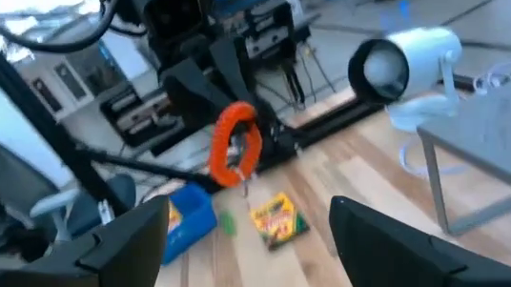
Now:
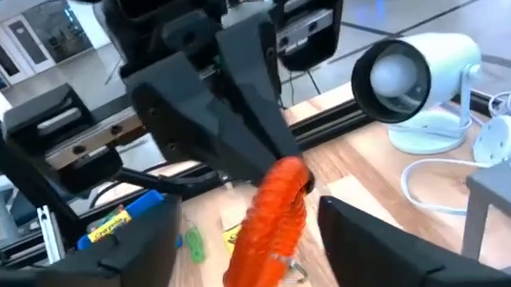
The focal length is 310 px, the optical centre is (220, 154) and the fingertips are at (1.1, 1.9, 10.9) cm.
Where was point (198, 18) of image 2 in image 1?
[201, 39]
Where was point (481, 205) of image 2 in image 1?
[429, 147]
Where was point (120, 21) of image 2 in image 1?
[157, 43]
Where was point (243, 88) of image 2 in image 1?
[225, 75]
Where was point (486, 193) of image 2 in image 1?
[429, 136]
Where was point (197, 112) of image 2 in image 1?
[199, 89]
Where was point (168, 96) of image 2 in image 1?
[183, 82]
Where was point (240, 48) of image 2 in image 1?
[223, 53]
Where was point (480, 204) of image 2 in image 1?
[429, 147]
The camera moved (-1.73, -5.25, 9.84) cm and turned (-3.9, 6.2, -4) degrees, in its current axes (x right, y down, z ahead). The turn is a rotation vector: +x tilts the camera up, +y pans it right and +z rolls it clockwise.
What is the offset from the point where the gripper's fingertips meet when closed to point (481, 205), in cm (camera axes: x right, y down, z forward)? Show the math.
Same point in image 1: (429, 147)
Lens distortion: small
With the camera's turn undone = (429, 147) rotated by (3.9, -6.2, 4) degrees = (384, 140)
Parallax in x = 384 - 481 = -97 px
Pixels from centre = 384 - 220 = 164 px
Depth = (focal length * move right - pixels from centre * move ahead) / parallax = (310 * (-1.73) - 164 * 9.84) / (-97) = (-536.3 - 1613.76) / (-97) = -2150.06 / (-97) = 22.2 cm
Right of the camera ≈ 18.9 cm
Down from the camera ≈ 3.7 cm
Offset = (right, down, depth) - fingertips = (18.9, 3.7, 22.2) - (1.1, 1.9, 10.9) = (17.8, 1.8, 11.3) cm
If I closed now, would that point be between the fingertips? no
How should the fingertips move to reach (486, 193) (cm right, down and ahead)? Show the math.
Same point in image 1: (429, 136)
Lens distortion: small
With the camera's turn undone = (429, 136) rotated by (3.9, -6.2, 4) degrees = (386, 129)
Parallax in x = 386 - 486 = -100 px
Pixels from centre = 386 - 220 = 166 px
Depth = (focal length * move right - pixels from centre * move ahead) / parallax = (310 * (-1.73) - 166 * 9.84) / (-100) = (-536.3 - 1633.44) / (-100) = -2169.74 / (-100) = 21.7 cm
Right of the camera ≈ 18.8 cm
Down from the camera ≈ 2.7 cm
Offset = (right, down, depth) - fingertips = (18.8, 2.7, 21.7) - (1.1, 1.9, 10.9) = (17.7, 0.8, 10.8) cm
If I closed now, would that point be between the fingertips? no
